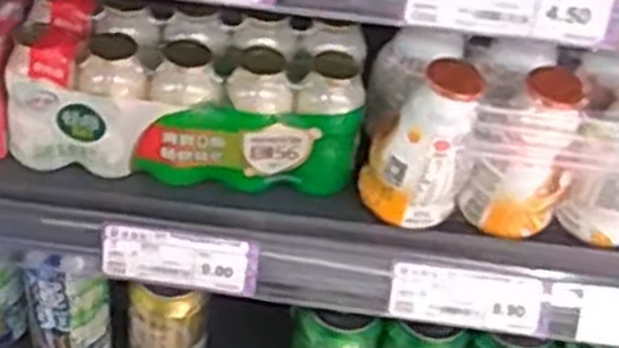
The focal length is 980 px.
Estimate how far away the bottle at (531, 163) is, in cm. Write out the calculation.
Edges: (563, 66), (496, 237)
True size ≈ 10.7 cm
Apparent size = √((563 − 496)² + (237 − 66)²) = 184 px
Distance from the camera = focal length × true size / apparent size = 980 × 10.7 / 184 = 57.0 cm
